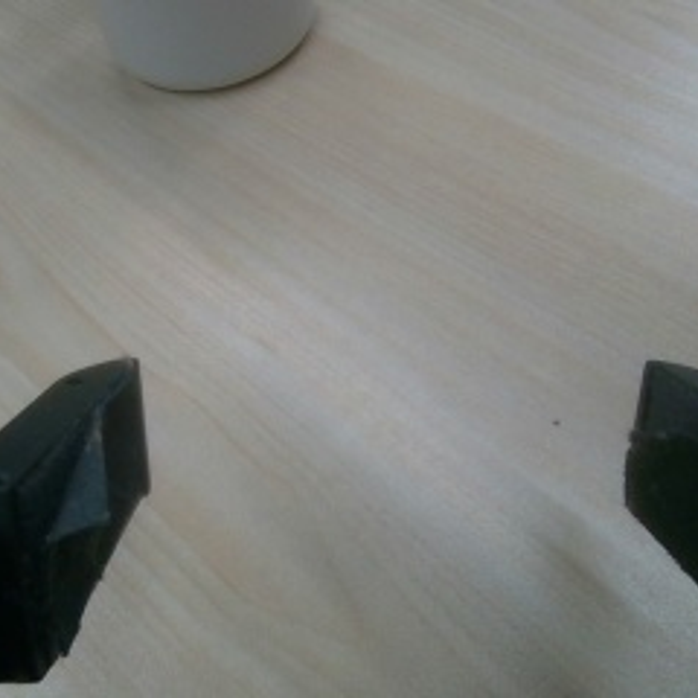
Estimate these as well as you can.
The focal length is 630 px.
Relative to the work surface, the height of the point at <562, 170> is 0 mm.
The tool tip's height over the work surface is 27 mm.
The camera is 129 mm above the work surface.
